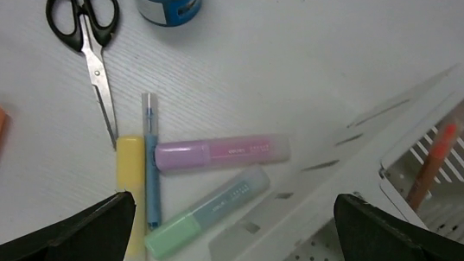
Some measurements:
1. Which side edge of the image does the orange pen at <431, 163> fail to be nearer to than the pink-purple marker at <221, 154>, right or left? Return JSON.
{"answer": "left"}
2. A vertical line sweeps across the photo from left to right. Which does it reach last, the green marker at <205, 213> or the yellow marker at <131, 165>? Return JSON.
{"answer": "the green marker"}
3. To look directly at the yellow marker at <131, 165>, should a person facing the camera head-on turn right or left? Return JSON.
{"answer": "right"}
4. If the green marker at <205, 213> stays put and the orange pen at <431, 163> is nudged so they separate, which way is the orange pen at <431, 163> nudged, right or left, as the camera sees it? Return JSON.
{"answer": "right"}
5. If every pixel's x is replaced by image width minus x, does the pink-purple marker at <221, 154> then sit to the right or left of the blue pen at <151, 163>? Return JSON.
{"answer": "left"}
